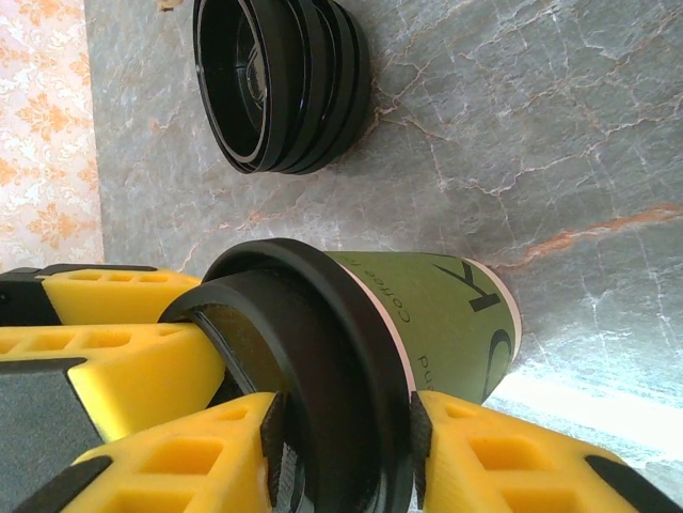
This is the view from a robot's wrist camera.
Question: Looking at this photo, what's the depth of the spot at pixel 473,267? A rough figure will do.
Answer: 17 cm

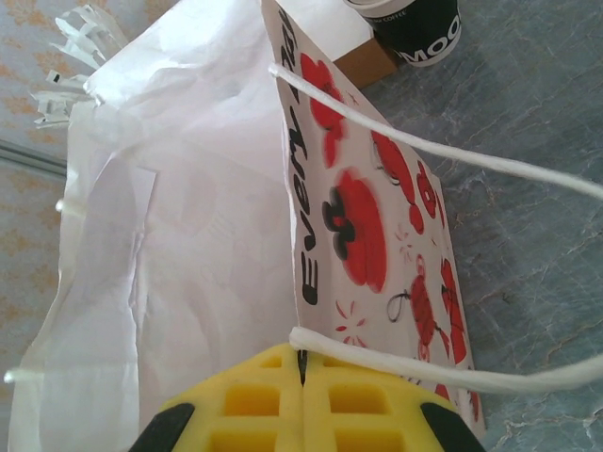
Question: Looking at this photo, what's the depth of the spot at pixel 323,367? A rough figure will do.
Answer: 8 cm

